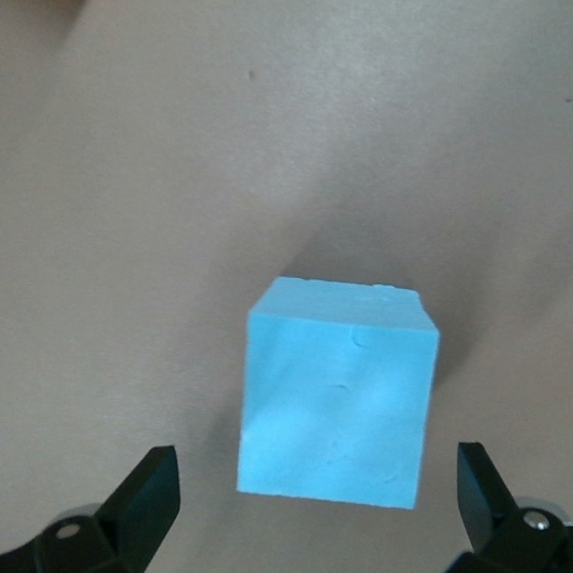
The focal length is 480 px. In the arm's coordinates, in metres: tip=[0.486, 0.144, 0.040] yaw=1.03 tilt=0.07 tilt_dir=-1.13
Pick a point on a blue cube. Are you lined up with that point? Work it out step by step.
Blue cube: pixel (337, 395)
Spot straight below the gripper: (318, 453)
Error right in the picture ≈ 0.008 m
Error up in the picture ≈ 0.024 m
Picture right, in the arm's axes = (cos(yaw), sin(yaw)) = (cos(1.03), sin(1.03)) = (0.515, 0.857)
Picture up, in the arm's axes = (-sin(yaw), cos(yaw)) = (-0.857, 0.515)
Move = error right * picture right + error up * picture up = 0.008 * (0.515, 0.857) + 0.024 * (-0.857, 0.515) = (-0.016, 0.019) m
Goal = tip + move = (0.486, 0.144) + (-0.016, 0.019) = (0.470, 0.163) m
Distance to move = sqrt((-0.016)^2 + 0.019^2) = 0.025 m
Lined up (within 0.02 m)? 0.025 >= 0.02, so no
